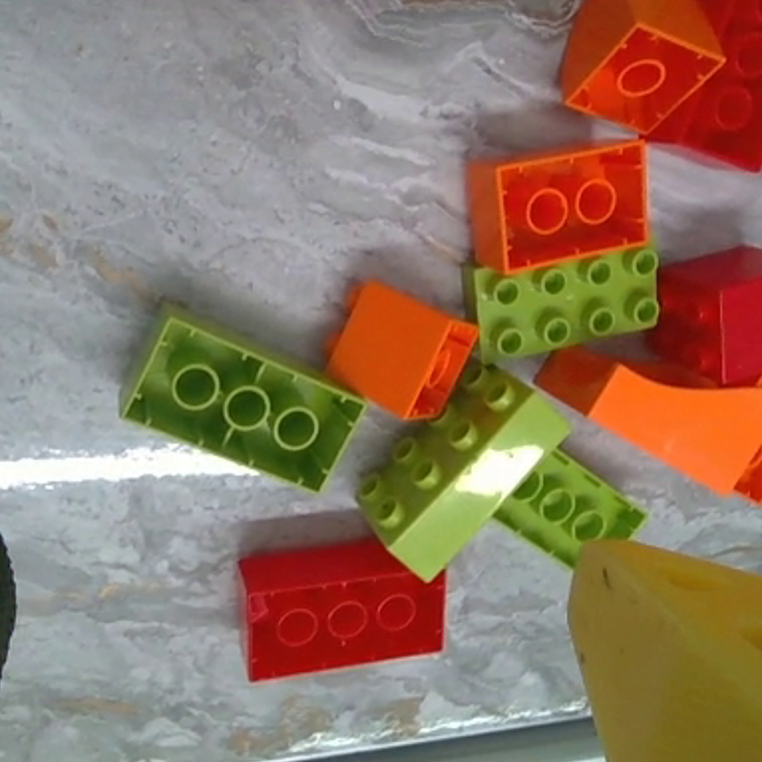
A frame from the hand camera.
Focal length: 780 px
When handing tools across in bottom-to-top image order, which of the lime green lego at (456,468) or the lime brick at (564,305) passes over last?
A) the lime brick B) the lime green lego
A
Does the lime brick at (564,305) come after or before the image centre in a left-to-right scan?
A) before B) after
B
